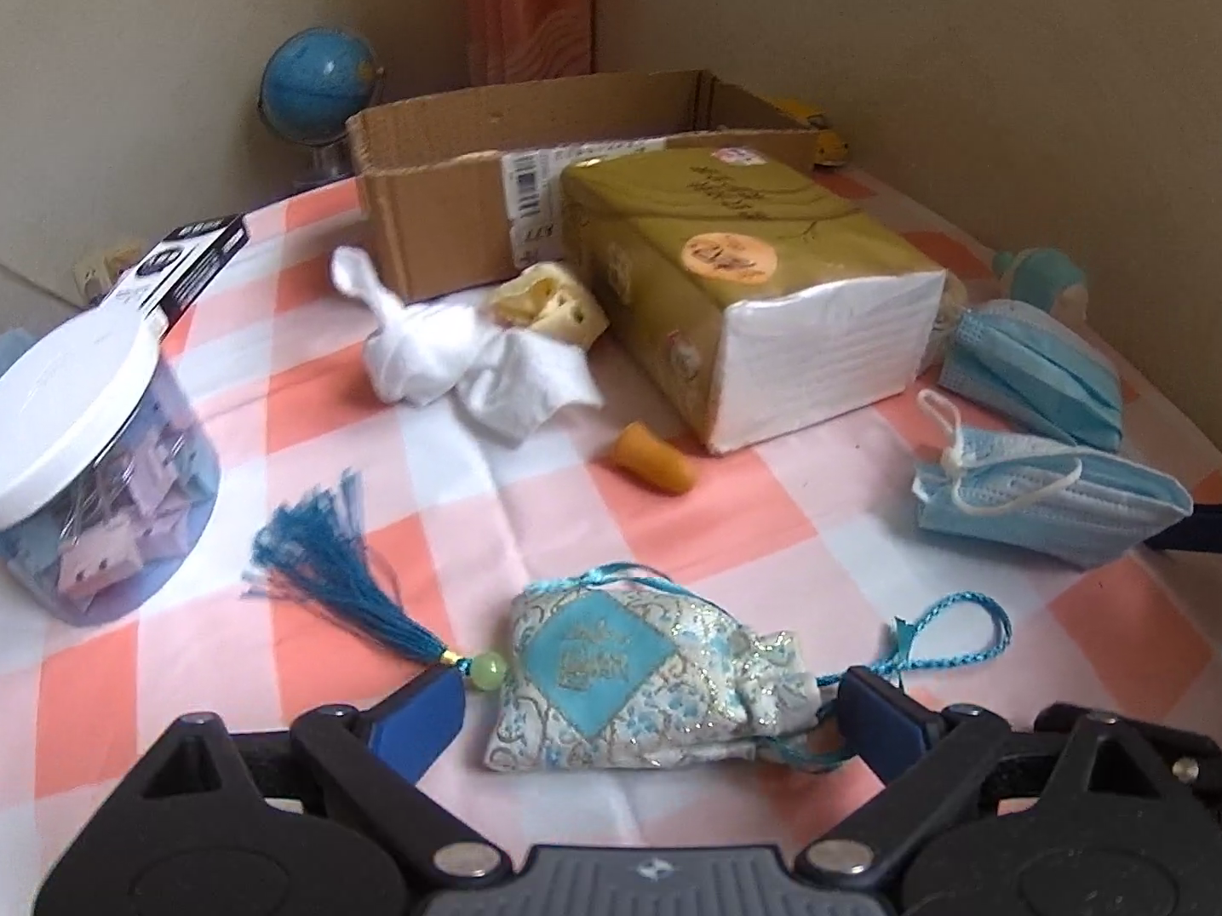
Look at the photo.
Question: Stitching this image onto the left end of a panorama, would the tassel at (338, 567) sit nearer the stitch line than the far edge?
Answer: no

Question: Suppose the tassel at (338, 567) and the blue embroidered sachet at (649, 679) swapped positions. From the camera's view, which side of the blue embroidered sachet at (649, 679) would the tassel at (338, 567) sit on, left or right?
Answer: right

